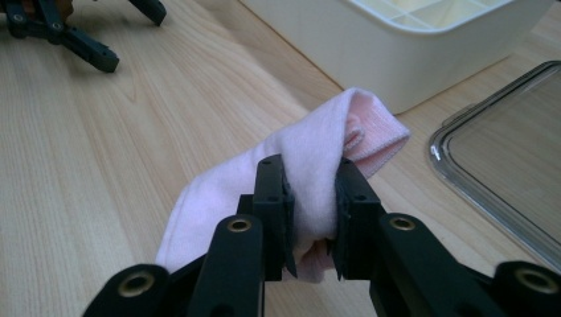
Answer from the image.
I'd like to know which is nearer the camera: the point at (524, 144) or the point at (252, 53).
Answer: the point at (524, 144)
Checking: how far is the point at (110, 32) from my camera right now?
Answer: about 31.2 centimeters
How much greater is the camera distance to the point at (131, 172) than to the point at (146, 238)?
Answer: about 2.9 centimeters
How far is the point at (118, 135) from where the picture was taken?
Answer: about 22.2 centimeters
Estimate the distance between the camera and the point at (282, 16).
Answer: about 27.2 centimeters
